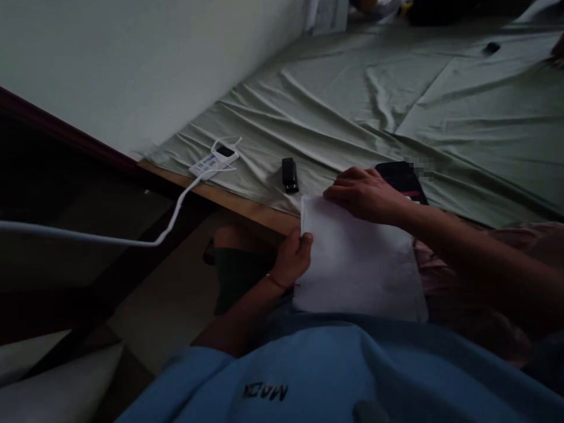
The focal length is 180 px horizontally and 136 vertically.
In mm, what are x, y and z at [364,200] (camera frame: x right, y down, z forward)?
(118, -20, 257)

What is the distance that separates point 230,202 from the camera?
0.498 metres

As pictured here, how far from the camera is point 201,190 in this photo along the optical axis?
0.543 metres

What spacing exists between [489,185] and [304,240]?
43.1 centimetres

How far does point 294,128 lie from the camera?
0.570 m

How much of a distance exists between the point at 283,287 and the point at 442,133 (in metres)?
0.612

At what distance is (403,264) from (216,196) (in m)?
0.484

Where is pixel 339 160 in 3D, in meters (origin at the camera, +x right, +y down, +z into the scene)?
(0.151, -0.176, 0.480)

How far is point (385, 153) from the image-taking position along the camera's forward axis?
1.539 feet

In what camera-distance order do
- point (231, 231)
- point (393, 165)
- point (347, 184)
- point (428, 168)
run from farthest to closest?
point (231, 231)
point (393, 165)
point (428, 168)
point (347, 184)

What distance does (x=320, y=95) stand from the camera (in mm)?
625

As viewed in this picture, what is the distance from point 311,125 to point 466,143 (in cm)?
40.4

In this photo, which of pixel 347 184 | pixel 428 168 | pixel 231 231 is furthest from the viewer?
pixel 231 231

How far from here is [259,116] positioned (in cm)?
62.8

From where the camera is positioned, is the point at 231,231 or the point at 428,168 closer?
the point at 428,168

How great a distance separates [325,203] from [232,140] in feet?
1.474

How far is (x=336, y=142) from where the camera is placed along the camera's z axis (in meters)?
0.517

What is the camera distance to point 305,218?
1.109 ft

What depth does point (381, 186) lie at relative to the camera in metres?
0.266

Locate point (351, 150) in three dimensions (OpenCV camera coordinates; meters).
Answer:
(0.188, -0.218, 0.495)

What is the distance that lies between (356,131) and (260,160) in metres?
0.292

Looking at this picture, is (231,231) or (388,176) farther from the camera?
(231,231)
